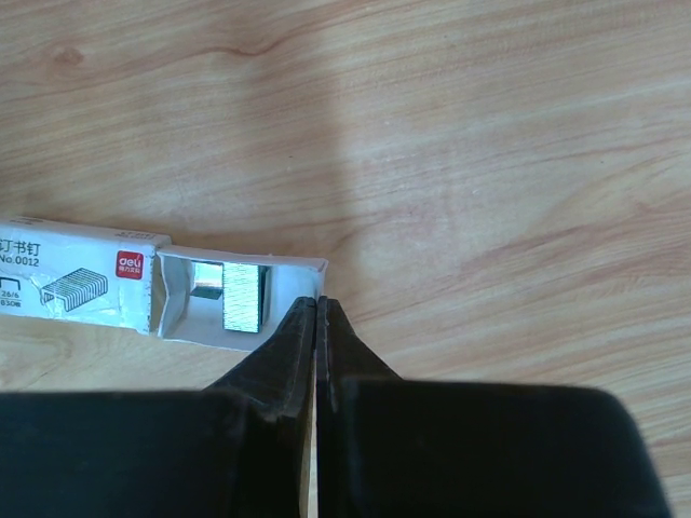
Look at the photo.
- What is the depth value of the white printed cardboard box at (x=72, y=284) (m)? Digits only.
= 0.140
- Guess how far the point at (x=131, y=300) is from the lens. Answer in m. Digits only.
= 0.142
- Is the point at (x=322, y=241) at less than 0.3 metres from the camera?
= yes
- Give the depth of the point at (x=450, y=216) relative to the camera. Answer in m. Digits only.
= 0.161
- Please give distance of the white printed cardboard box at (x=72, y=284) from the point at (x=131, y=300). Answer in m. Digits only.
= 0.019
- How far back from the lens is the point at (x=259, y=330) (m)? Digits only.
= 0.149
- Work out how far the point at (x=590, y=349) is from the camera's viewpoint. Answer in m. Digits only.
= 0.176
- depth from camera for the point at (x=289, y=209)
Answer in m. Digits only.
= 0.158
